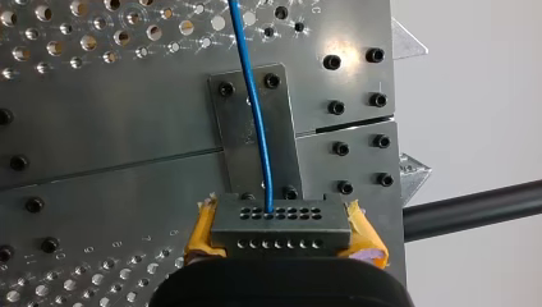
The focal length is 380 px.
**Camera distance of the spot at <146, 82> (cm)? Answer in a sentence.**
The spot at <146, 82> is at a depth of 24.6 centimeters.

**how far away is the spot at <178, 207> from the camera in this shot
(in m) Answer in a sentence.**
Measured from the camera, the spot at <178, 207> is 0.272 meters away.

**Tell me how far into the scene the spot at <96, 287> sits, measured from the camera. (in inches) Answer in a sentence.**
The distance between the lens and the spot at <96, 287> is 11.1 inches.

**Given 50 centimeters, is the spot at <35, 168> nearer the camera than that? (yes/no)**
Yes

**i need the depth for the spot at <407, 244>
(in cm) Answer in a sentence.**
The z-distance from the camera to the spot at <407, 244> is 33.9 centimeters.

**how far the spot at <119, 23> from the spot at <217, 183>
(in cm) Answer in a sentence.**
distance from the spot at <119, 23> to the spot at <217, 183> is roughly 11.8 centimeters

